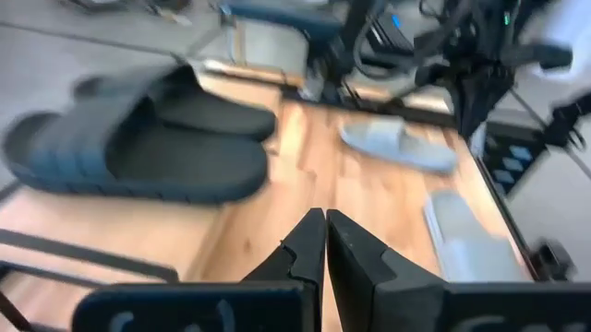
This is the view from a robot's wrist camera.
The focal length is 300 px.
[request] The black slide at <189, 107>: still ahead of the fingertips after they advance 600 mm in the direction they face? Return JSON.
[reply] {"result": false}
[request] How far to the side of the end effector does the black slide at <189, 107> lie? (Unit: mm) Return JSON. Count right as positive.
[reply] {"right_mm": -154}
